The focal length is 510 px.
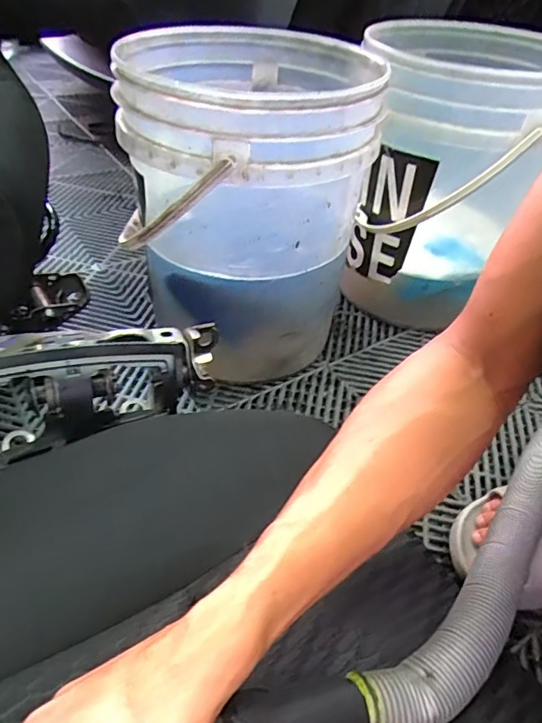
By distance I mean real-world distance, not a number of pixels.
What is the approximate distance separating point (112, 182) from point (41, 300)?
620 millimetres

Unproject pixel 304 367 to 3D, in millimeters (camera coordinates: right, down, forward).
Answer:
(49, 9, 743)

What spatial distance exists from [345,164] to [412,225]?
203 mm

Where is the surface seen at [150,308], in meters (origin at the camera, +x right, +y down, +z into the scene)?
(-0.192, -0.083, 0.813)

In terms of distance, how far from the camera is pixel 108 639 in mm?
376

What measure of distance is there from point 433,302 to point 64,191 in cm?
79.9

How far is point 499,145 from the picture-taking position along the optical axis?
2.067 ft

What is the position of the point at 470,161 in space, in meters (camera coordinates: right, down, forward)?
(0.253, -0.253, 0.650)

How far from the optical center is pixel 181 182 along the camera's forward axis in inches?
20.24

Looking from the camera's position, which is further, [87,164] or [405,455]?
[87,164]

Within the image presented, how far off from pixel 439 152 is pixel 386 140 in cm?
6.6

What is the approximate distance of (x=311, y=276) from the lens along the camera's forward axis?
61.6cm

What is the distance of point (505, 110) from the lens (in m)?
0.592

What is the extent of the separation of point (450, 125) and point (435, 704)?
0.588 meters

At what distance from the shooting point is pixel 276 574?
0.878 feet

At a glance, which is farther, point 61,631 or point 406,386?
point 61,631

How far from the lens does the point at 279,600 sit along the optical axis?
264mm

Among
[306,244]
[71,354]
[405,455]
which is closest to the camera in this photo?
[405,455]

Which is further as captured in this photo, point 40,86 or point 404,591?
point 40,86

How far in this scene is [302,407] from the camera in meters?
0.689

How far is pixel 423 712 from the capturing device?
31.3 cm

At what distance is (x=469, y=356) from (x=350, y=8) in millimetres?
846

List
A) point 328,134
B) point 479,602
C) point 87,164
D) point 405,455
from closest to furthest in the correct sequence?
1. point 405,455
2. point 479,602
3. point 328,134
4. point 87,164
